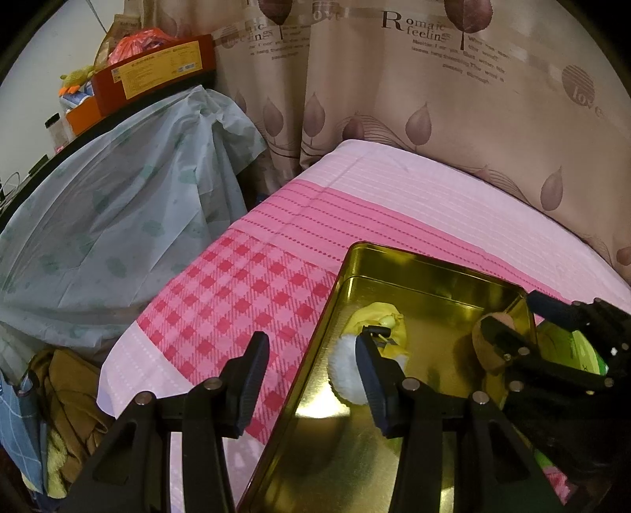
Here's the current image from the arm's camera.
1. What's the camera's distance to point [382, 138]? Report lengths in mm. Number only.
444
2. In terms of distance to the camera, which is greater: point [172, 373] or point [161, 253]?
point [161, 253]
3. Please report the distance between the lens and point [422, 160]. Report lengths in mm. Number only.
396
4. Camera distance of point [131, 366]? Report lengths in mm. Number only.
178
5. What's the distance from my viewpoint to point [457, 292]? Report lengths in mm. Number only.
196
